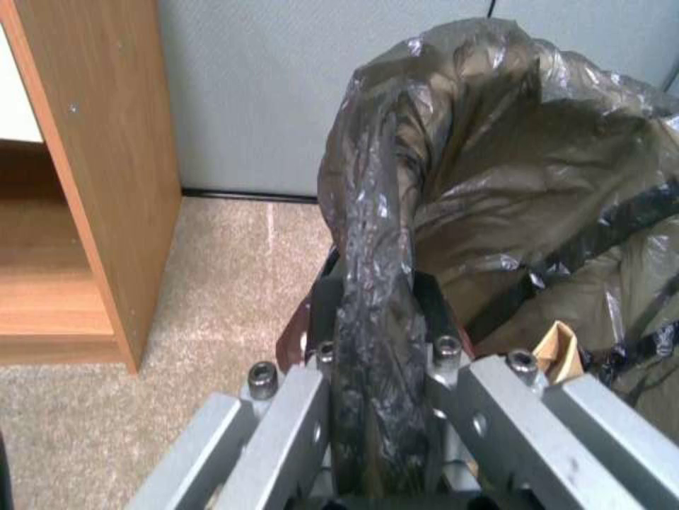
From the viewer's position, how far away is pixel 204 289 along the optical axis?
2.042ft

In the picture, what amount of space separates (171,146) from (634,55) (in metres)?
0.889

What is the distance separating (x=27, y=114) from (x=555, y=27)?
2.505ft

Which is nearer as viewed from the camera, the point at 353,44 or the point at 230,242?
the point at 353,44

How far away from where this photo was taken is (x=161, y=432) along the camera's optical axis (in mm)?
476

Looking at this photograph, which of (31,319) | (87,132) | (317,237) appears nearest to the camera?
(87,132)

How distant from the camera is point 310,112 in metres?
0.673

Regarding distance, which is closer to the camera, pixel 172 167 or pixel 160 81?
pixel 160 81

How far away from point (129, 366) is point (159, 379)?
0.044 meters

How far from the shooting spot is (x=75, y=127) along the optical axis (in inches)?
13.15

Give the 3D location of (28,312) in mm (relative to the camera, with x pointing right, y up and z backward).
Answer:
(-427, -55, -468)

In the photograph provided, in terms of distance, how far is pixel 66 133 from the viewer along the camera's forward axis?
12.65 inches

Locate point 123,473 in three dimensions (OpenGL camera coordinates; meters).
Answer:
(-0.279, -0.206, -0.440)

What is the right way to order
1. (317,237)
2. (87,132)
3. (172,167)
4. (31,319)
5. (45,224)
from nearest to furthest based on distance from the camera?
(87,132), (31,319), (45,224), (172,167), (317,237)

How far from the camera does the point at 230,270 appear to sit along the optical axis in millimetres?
657

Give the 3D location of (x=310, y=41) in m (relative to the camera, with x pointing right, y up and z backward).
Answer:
(-0.052, 0.278, -0.593)

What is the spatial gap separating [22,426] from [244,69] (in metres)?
0.506

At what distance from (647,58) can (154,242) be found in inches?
37.27

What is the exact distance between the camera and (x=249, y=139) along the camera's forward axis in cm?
69.4

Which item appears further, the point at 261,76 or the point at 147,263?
the point at 261,76

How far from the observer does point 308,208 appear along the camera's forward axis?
80.1 cm

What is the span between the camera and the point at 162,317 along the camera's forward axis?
575 mm

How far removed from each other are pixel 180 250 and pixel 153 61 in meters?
0.254
